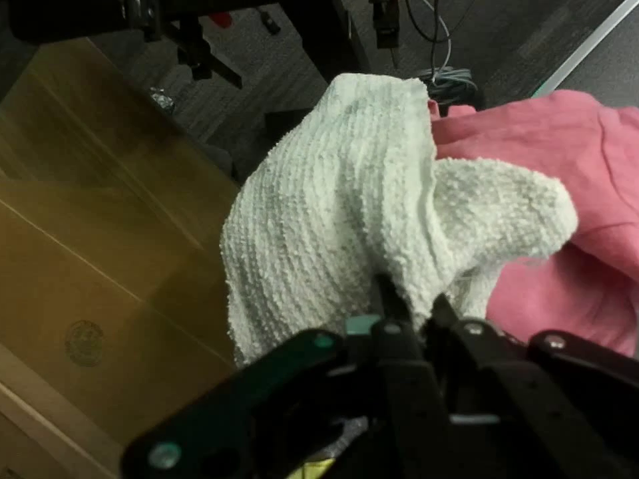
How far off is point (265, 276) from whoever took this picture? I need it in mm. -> 170 millimetres
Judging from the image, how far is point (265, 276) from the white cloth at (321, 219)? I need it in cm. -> 2.8 centimetres
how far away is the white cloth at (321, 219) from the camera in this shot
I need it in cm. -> 16.5 centimetres
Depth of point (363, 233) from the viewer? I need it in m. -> 0.158 metres
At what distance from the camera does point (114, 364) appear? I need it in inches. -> 20.3 inches
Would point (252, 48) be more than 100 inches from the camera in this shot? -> no
